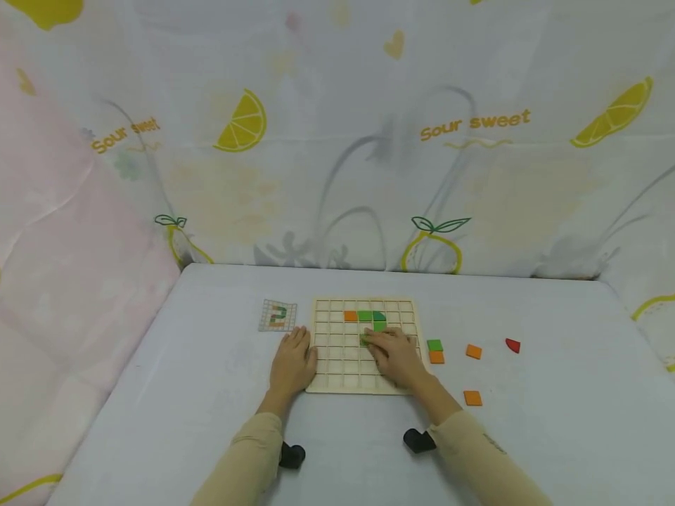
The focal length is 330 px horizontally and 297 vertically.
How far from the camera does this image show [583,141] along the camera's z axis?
518mm

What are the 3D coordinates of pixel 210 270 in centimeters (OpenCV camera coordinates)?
(-30.0, 4.5, 78.4)

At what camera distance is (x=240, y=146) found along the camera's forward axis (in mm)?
570

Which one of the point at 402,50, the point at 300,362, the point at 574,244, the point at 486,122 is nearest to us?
the point at 402,50

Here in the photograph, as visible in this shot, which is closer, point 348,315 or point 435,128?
point 435,128

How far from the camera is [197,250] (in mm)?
768

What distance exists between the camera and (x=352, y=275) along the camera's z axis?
2.533 ft

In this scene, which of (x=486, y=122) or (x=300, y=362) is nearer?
(x=486, y=122)

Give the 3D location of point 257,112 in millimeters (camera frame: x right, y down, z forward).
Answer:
(-128, -248, 527)

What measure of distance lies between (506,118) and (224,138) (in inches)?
17.49

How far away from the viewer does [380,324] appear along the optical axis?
65.2 centimetres

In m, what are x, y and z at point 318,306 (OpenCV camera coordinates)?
(-0.040, 0.127, 0.704)

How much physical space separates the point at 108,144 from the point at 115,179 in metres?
0.068

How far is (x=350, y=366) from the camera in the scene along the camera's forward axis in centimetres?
60.1

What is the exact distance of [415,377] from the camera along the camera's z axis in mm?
522

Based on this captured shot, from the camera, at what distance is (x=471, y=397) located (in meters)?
0.545

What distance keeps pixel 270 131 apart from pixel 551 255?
0.617 m

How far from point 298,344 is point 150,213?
1.436 ft

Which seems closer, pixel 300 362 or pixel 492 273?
pixel 300 362

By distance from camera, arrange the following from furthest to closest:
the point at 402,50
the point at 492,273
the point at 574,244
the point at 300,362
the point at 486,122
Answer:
the point at 492,273 → the point at 574,244 → the point at 300,362 → the point at 486,122 → the point at 402,50

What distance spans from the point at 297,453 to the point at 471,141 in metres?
0.593

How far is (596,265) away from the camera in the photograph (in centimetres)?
69.5

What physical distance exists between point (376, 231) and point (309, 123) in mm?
273
